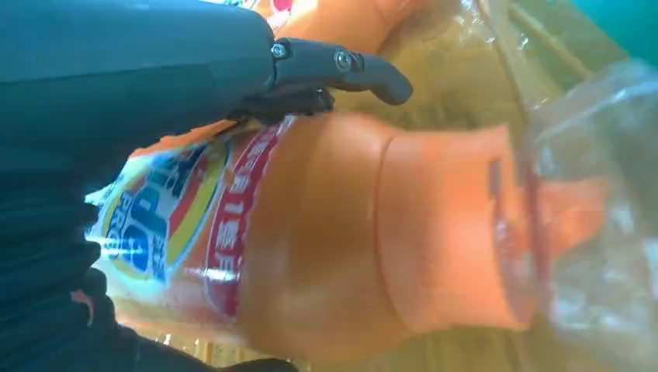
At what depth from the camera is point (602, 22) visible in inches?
5.92
